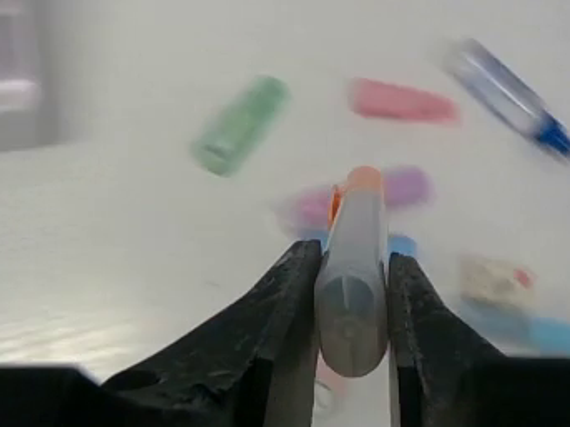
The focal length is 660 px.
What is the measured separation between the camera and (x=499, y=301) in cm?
47.1

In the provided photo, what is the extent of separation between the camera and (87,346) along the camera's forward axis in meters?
0.425

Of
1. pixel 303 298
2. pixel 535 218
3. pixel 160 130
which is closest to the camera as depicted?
pixel 303 298

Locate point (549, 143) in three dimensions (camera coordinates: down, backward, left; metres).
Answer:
(-0.058, -0.513, -0.218)

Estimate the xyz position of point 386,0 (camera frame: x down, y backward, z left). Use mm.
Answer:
(-177, -531, -84)

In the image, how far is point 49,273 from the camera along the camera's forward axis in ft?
1.414

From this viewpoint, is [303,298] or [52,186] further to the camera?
[52,186]

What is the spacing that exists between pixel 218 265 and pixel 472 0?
31.8 cm

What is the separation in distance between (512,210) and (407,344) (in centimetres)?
45.1

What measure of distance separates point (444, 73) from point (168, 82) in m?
0.220

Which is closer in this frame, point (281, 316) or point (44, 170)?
point (281, 316)

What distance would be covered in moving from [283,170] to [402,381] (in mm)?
446

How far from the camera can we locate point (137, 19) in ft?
1.584

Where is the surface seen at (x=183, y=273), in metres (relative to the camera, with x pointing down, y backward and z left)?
(0.039, -0.447, 0.065)

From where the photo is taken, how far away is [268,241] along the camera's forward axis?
463 mm

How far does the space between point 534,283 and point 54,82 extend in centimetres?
38.0

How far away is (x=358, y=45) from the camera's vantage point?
0.515 meters

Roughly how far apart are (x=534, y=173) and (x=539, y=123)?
0.042 m

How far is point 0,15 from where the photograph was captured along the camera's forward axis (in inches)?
14.69

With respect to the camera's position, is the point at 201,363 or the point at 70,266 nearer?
the point at 201,363

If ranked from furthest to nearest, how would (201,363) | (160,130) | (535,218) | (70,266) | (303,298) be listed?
(535,218)
(160,130)
(70,266)
(303,298)
(201,363)

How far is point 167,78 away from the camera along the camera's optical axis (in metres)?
0.477

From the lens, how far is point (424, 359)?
82 mm
